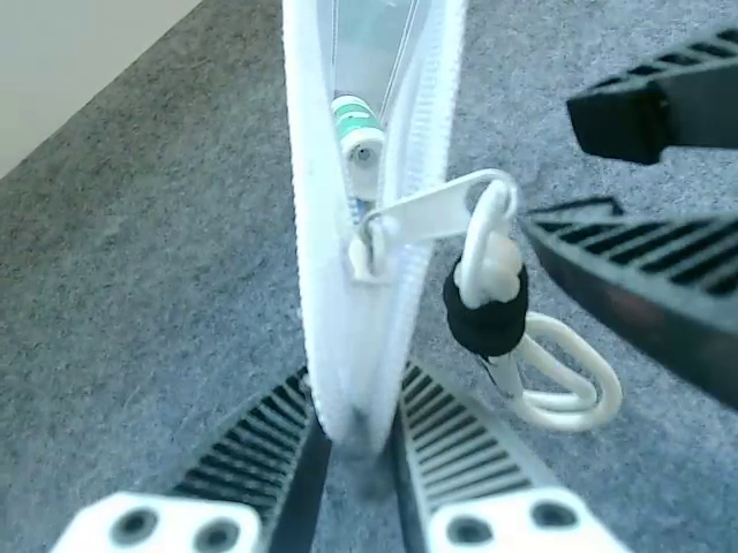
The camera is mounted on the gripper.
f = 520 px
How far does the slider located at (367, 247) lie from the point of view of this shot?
around 0.106 m
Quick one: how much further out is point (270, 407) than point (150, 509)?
around 0.032 m
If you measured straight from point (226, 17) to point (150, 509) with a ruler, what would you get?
around 0.455 m
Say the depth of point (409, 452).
around 0.096 m
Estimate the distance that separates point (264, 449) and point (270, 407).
around 0.013 m
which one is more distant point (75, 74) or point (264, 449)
point (75, 74)
